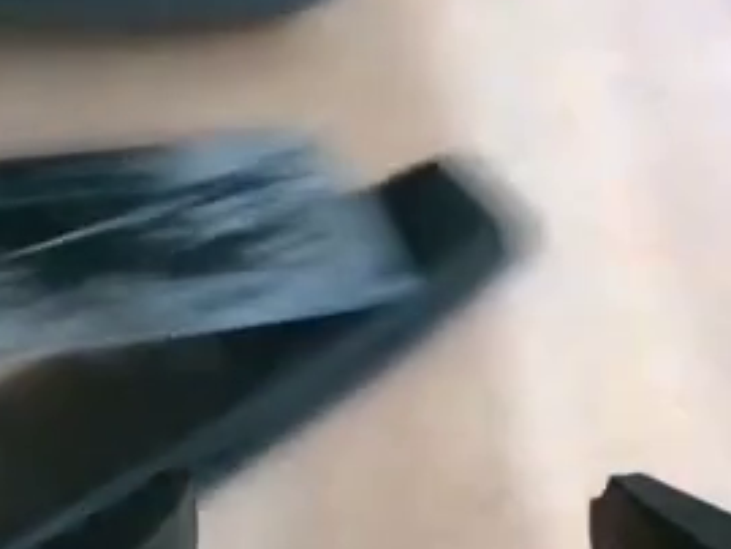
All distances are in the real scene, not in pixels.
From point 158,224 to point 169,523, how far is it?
0.220 ft

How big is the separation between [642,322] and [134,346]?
0.347 feet

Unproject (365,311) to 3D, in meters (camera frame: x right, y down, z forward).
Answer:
(0.000, 0.007, 0.154)

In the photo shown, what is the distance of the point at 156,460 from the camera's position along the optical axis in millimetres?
125

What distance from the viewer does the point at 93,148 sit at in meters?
0.145

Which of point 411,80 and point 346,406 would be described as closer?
point 346,406

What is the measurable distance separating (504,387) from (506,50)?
3.27 inches

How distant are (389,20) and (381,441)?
0.094 meters

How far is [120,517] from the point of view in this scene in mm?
87

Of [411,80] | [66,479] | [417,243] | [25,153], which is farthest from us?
[411,80]

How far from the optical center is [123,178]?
145 millimetres

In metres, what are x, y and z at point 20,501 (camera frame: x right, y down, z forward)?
(-0.046, 0.030, 0.112)

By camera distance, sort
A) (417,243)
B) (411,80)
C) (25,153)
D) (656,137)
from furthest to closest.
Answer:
1. (656,137)
2. (411,80)
3. (417,243)
4. (25,153)

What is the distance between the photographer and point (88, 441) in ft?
0.395

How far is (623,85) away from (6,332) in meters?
0.156

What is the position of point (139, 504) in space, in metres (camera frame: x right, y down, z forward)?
(-0.024, 0.024, 0.091)

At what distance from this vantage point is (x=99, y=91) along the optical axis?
0.495 ft

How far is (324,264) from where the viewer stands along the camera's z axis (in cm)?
15.5

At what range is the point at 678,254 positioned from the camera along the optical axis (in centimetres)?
20.1

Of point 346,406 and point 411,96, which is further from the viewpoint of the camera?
point 411,96

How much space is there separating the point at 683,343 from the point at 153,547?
0.137 m

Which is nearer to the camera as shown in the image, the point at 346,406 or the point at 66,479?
the point at 66,479

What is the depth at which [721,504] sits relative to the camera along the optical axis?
172 millimetres
